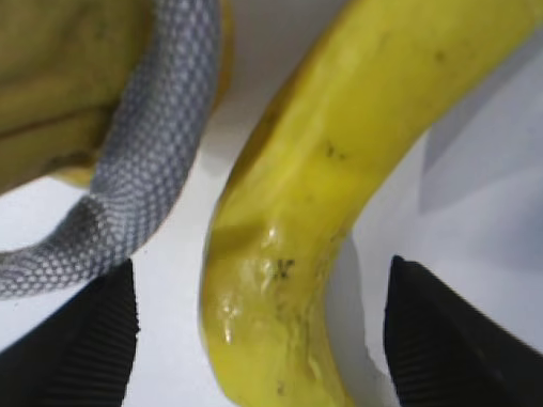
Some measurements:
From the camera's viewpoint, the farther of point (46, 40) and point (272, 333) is point (272, 333).
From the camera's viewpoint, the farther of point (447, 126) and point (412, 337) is point (447, 126).
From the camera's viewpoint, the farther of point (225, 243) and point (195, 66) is point (225, 243).
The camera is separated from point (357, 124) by 4.1 inches.
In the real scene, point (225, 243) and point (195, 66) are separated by 1.7 inches, point to point.
